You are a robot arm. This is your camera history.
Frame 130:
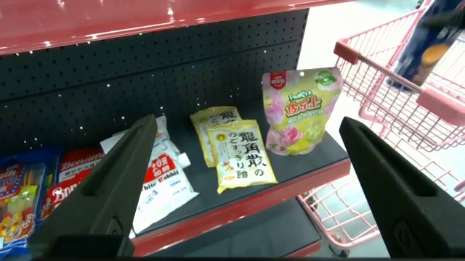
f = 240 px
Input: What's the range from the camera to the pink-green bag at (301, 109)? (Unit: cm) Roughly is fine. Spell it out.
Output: Fifty-two centimetres.
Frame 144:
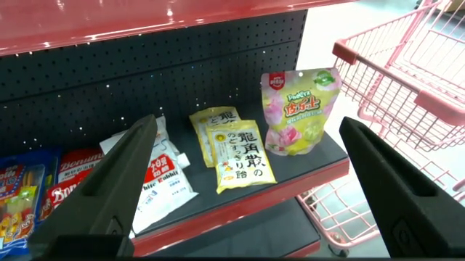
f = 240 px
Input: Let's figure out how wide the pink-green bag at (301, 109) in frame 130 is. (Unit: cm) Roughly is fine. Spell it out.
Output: Sixteen centimetres.
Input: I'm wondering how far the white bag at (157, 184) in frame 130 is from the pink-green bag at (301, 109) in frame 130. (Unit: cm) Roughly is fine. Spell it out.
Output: Thirty-four centimetres.
